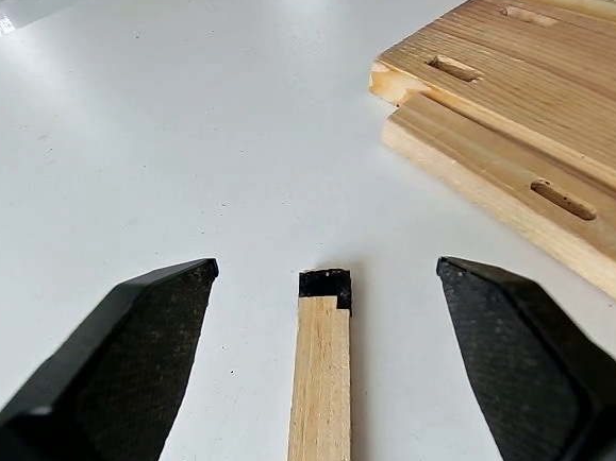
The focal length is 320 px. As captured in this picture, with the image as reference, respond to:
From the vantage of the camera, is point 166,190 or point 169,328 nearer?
point 169,328

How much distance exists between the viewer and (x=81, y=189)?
0.243m

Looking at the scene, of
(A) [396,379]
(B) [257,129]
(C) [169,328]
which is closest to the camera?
(C) [169,328]

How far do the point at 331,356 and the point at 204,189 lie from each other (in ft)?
0.475

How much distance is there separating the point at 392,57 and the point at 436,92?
4.9 centimetres

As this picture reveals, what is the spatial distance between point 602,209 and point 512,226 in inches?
1.53

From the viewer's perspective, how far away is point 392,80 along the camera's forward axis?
23.8 centimetres

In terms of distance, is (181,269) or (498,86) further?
(498,86)

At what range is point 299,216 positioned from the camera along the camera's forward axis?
7.98 inches

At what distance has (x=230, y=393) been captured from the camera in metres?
0.148

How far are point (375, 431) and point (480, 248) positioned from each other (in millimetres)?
108

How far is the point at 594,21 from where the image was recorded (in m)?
0.232

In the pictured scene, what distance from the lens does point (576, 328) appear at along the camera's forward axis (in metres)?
0.055

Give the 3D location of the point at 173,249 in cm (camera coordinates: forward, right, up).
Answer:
(20.1, -8.3, -1.2)

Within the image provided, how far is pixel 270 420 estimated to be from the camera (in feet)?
0.457

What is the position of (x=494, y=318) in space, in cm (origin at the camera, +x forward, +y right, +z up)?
(6.7, 4.0, -1.9)

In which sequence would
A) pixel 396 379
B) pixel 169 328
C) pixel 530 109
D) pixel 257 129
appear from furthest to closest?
pixel 257 129, pixel 530 109, pixel 396 379, pixel 169 328

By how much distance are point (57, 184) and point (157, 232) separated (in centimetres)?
10.5

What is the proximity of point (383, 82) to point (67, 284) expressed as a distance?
25.1cm

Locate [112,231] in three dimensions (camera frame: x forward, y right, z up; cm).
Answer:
(21.6, -12.8, -0.1)

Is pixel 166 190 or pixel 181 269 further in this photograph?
pixel 166 190

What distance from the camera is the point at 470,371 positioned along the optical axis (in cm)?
7.6

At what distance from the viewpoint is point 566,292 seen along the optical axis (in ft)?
0.504
